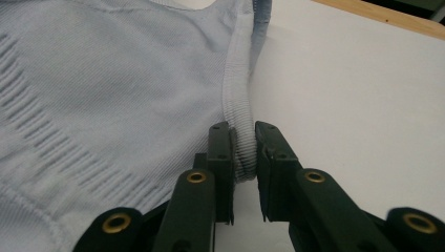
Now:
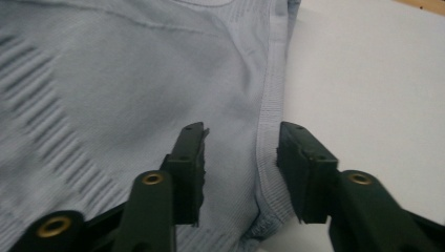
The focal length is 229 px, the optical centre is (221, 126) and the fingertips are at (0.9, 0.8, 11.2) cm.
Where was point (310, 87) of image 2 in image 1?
[281, 92]
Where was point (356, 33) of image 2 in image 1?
[324, 44]
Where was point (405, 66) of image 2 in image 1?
[370, 72]
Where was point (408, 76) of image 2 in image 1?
[372, 80]
